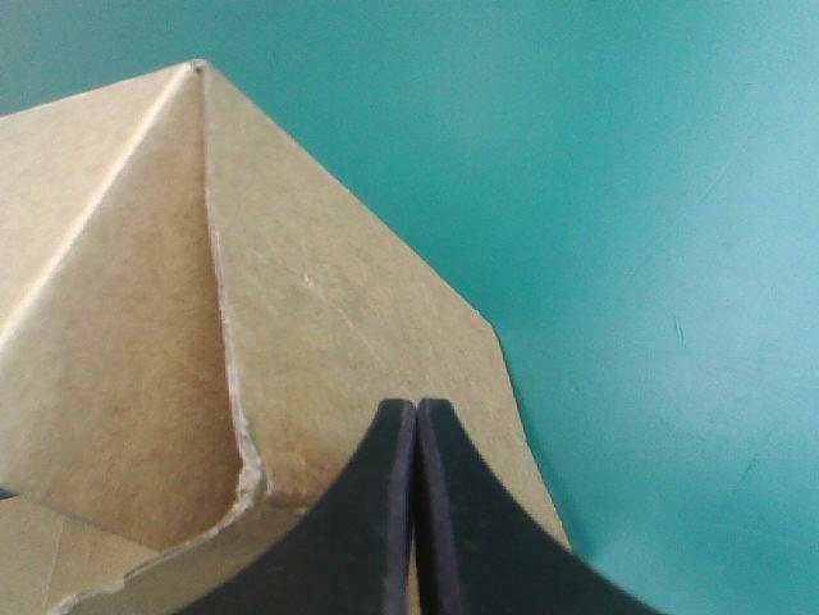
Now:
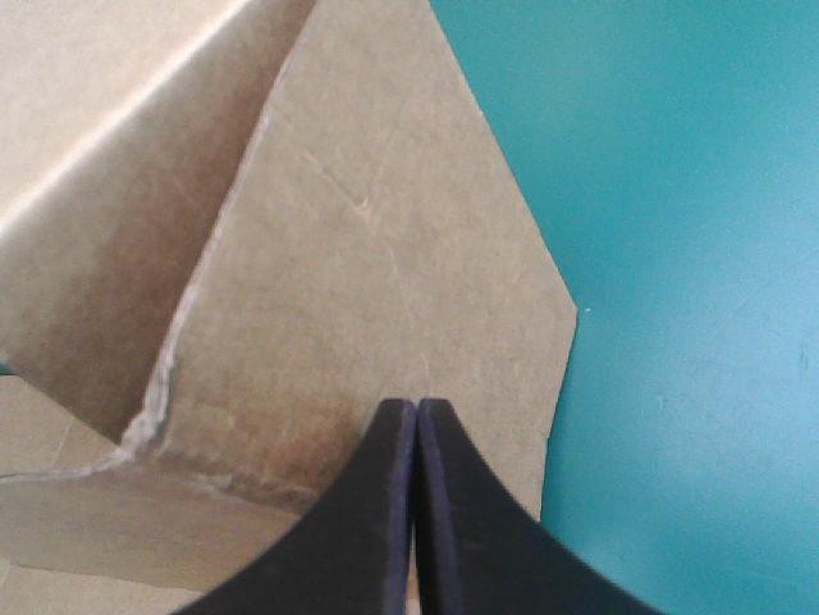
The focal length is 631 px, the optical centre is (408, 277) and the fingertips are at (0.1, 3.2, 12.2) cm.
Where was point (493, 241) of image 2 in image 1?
[405, 285]
